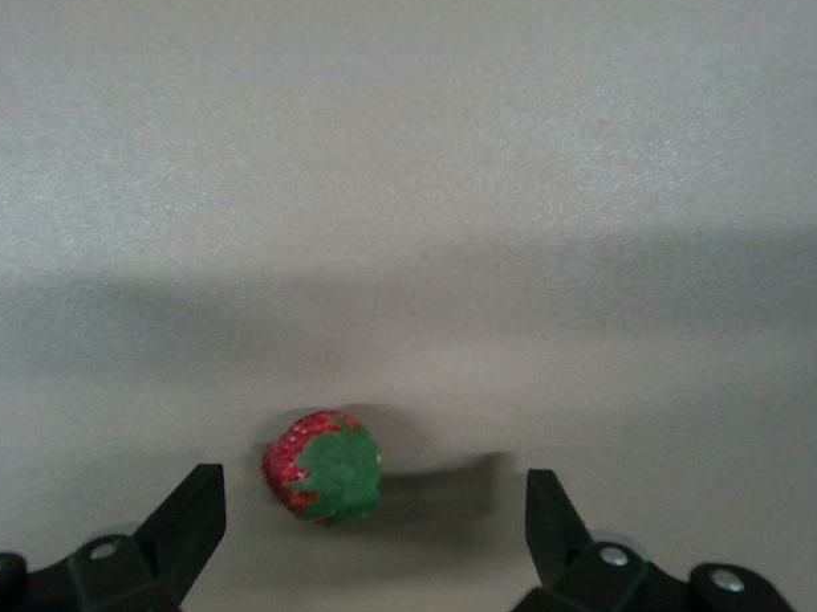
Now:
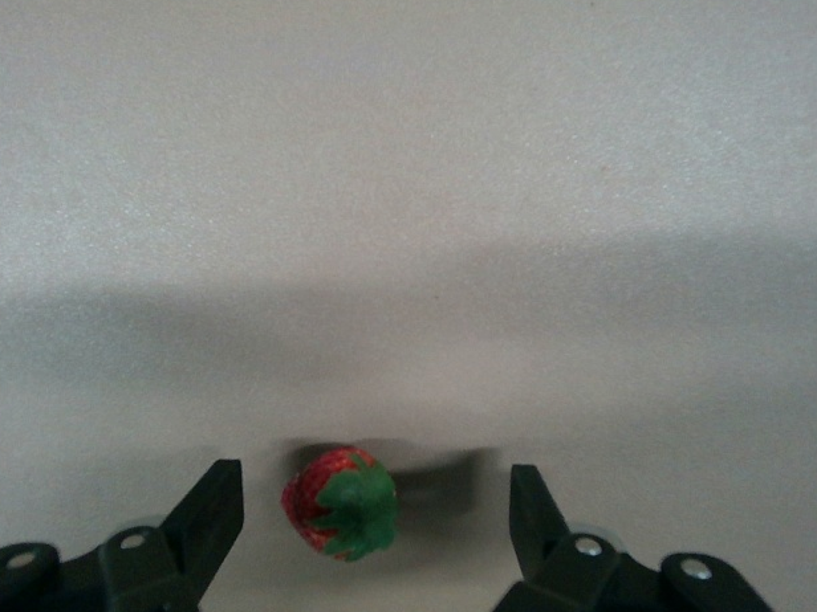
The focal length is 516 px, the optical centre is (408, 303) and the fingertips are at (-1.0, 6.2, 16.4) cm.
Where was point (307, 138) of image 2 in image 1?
[304, 127]
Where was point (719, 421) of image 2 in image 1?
[725, 417]
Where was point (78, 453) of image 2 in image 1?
[62, 445]
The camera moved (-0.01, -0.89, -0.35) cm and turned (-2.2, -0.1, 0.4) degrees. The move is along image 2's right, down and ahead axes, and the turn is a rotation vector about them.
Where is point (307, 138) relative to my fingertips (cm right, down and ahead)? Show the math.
Match in image 1: (304, 127)
Lens distortion: small
Corrected for the turn = (304, 127) rotated by (2.2, 0.1, -0.4) degrees = (302, 105)
Disparity in y = 105 - 138 = -33 px
Pixels from centre = 105 - 303 = -198 px
Depth = (focal length * move down - pixels from centre * move ahead) / disparity = (516 * (-0.89) - (-198) * (-0.35)) / (-33) = (-459.24 - 69.3) / (-33) = -528.54 / (-33) = 16.0 cm
Right of the camera = (x - centre x) * depth / focal length = (307 - 408) * 16.0 / 516 = -3.1 cm
Down from the camera = (y - centre y) * depth / focal length = (138 - 303) * 16.0 / 516 = -5.1 cm
From the fingertips = (right, down, depth) - fingertips = (-3.1, -5.1, 16.0) - (-1.0, 6.2, 16.4) = (-2.1, -11.3, -0.4) cm
Between the fingers? no
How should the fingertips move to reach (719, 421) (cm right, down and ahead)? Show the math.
Match in image 1: (725, 417)
Lens distortion: small
Corrected for the turn = (725, 417) rotated by (2.2, 0.1, -0.4) degrees = (725, 394)
Disparity in y = 394 - 421 = -27 px
Pixels from centre = 394 - 303 = 91 px
Depth = (focal length * move down - pixels from centre * move ahead) / disparity = (516 * (-0.89) - 91 * (-0.35)) / (-27) = (-459.24 - (-31.85)) / (-27) = -427.39 / (-27) = 15.8 cm
Right of the camera = (x - centre x) * depth / focal length = (719 - 408) * 15.8 / 516 = 9.5 cm
Down from the camera = (y - centre y) * depth / focal length = (421 - 303) * 15.8 / 516 = 3.6 cm
From the fingertips = (right, down, depth) - fingertips = (9.5, 3.6, 15.8) - (-1.0, 6.2, 16.4) = (10.5, -2.6, -0.6) cm
Between the fingers? no
